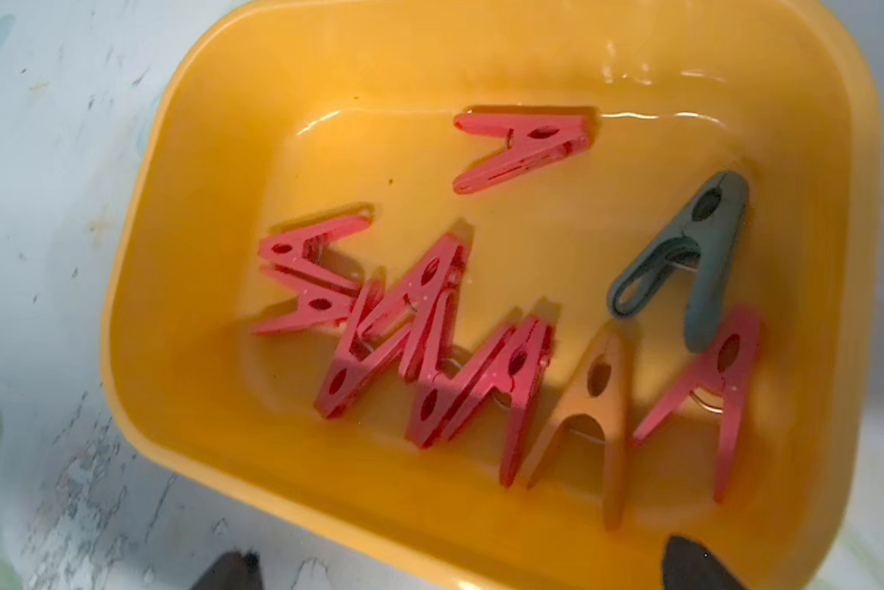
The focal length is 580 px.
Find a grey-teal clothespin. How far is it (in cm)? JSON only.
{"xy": [693, 241], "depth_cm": 19.1}
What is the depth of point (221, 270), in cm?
26.6
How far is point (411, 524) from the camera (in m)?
0.17
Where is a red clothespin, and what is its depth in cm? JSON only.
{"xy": [545, 138], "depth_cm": 23.2}
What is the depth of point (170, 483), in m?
0.28
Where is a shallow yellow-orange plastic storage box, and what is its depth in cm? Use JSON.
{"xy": [315, 98], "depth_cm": 27.4}
